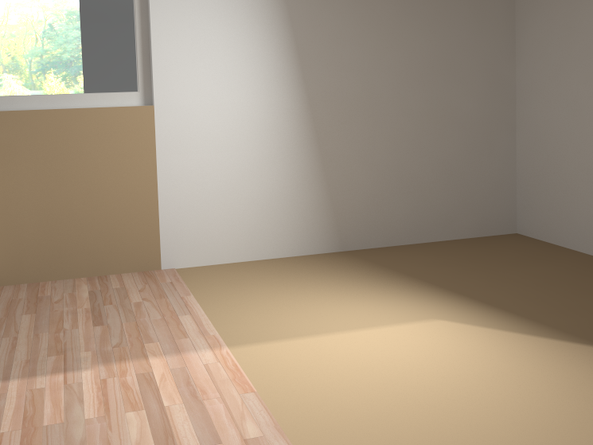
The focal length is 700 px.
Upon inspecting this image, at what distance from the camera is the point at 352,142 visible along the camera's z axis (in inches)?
235

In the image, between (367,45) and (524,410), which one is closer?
(524,410)

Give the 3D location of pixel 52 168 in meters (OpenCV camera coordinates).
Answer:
(-1.84, -0.41, 5.22)

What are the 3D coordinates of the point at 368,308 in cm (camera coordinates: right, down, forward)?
(45, 54, 453)

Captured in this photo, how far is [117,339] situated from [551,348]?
2.37m

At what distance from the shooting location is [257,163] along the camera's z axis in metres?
5.72

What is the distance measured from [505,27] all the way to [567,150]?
1280 millimetres

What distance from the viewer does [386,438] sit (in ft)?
9.50

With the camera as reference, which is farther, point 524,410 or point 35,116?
point 35,116

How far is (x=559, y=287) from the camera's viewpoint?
4.88 m

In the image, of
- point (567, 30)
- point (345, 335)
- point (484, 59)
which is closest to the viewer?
point (345, 335)

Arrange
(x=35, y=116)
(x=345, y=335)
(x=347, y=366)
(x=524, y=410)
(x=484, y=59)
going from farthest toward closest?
(x=484, y=59), (x=35, y=116), (x=345, y=335), (x=347, y=366), (x=524, y=410)

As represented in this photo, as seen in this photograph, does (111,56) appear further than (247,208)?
No

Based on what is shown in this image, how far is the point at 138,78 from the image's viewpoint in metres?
5.39

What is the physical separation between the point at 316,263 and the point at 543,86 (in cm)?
250

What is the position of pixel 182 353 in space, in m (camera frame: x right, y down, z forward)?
(-0.61, 0.70, 3.83)

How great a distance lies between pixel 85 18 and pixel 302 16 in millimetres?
1734

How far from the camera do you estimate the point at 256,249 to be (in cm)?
585

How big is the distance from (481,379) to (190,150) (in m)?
3.01

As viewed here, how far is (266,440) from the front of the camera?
2.89 metres

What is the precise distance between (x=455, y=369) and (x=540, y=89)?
3.42 metres

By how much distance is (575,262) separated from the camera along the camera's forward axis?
553 centimetres

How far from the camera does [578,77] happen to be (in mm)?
5611
